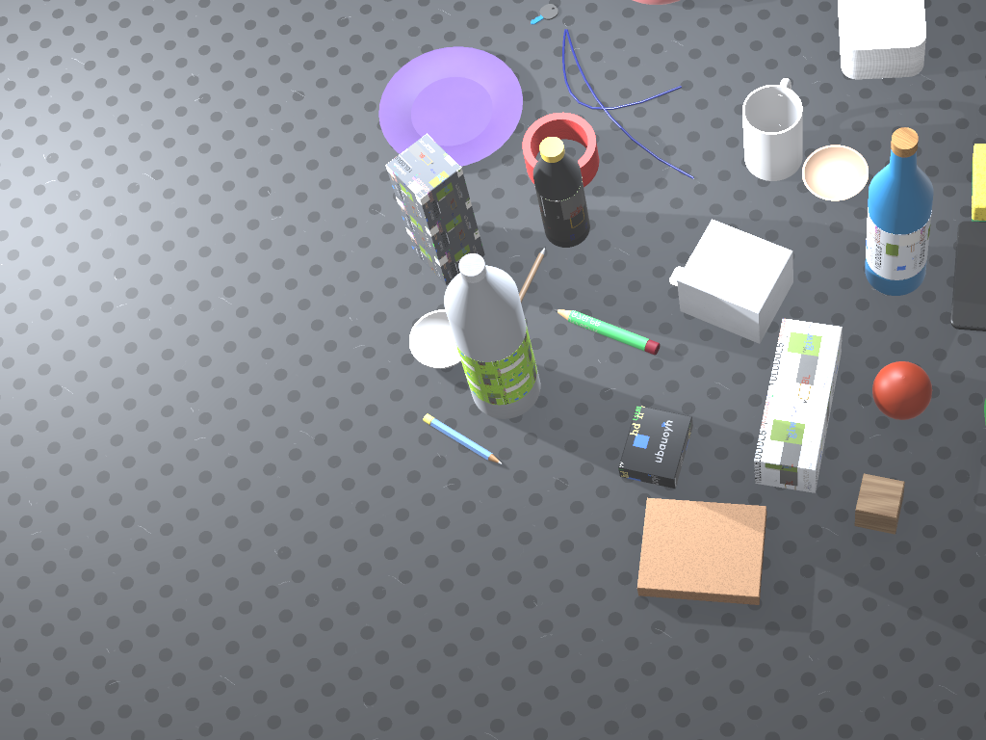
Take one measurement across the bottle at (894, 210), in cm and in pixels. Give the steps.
True span ≈ 7.4 cm
Endpoints: (867, 209), (931, 213)
Span in the image = sqrt((931 - 867)^2 + (213 - 209)^2) = 64 px
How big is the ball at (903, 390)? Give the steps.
True span ≈ 6.9 cm
Endpoints: (872, 390), (931, 390)
Span in the image = 931 - 872 = 59 px
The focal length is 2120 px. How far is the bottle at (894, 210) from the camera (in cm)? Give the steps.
Distance = focal length * true span / span in the image = 2120 * 7.4 / 64 = 245.1 cm
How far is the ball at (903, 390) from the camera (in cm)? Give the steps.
Distance = focal length * true span / span in the image = 2120 * 6.9 / 59 = 247.9 cm
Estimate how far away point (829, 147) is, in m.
2.762
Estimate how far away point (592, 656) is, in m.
2.506
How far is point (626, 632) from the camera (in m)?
2.514
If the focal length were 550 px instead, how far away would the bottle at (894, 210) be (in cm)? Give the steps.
Distance = focal length * true span / span in the image = 550 * 7.4 / 64 = 63.6 cm
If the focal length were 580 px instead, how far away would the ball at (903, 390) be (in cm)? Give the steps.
Distance = focal length * true span / span in the image = 580 * 6.9 / 59 = 67.8 cm
